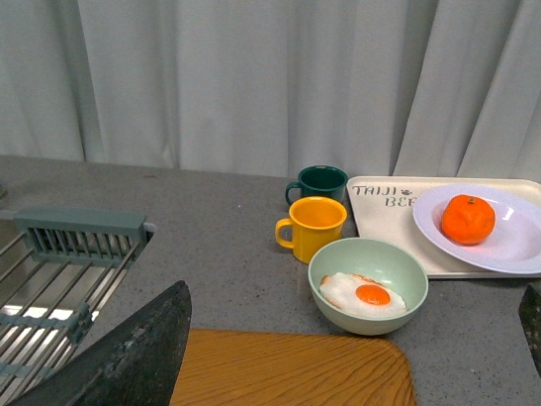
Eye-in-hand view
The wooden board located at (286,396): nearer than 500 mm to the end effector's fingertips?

yes

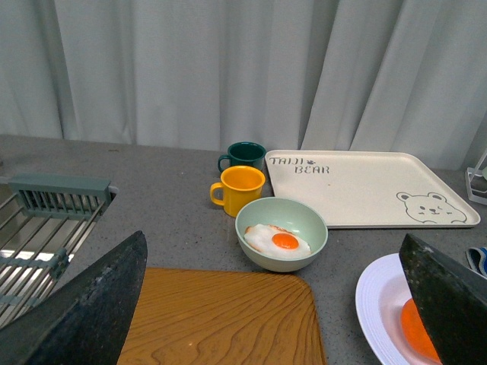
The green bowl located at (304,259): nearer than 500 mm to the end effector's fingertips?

yes

